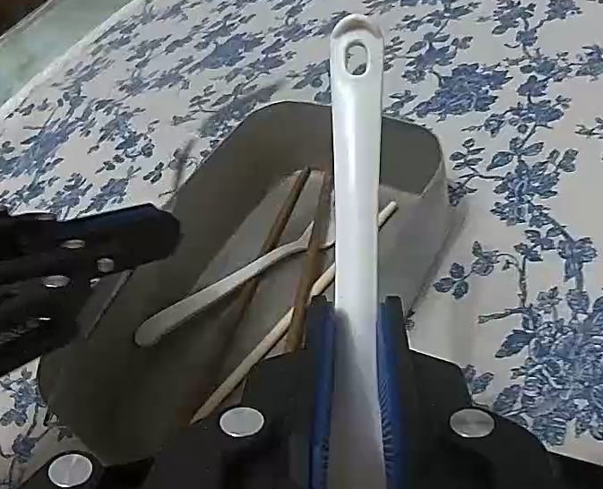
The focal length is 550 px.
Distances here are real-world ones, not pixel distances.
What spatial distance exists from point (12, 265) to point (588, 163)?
0.292m

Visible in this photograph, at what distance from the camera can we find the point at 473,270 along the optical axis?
0.267m

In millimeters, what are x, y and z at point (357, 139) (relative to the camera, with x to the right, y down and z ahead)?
(15, -27, 141)

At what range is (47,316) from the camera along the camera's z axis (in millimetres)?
141

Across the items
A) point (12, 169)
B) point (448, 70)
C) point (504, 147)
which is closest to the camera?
point (504, 147)

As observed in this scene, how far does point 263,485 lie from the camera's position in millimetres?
73

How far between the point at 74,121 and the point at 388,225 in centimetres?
33.9

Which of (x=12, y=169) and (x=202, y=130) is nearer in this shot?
(x=202, y=130)

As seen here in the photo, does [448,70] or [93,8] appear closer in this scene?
[448,70]

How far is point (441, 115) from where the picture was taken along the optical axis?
1.141 feet

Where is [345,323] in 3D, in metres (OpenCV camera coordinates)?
(0.010, 0.018, 0.122)

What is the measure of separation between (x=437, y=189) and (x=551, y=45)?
0.695 feet

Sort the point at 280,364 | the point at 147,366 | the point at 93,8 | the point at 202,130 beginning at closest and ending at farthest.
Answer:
the point at 280,364 < the point at 147,366 < the point at 202,130 < the point at 93,8

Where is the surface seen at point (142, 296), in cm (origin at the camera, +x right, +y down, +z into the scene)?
(-8.4, 2.9, 28.3)

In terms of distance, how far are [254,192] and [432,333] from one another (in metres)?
0.141

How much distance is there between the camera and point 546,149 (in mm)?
303

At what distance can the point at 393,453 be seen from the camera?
0.078m

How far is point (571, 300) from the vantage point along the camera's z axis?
240 mm

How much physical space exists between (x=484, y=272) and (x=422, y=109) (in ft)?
0.457

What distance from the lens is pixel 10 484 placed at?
0.842 feet

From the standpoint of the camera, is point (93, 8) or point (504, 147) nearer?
point (504, 147)

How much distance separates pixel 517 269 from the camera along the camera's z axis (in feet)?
0.852

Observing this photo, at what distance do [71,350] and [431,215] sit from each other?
0.603ft
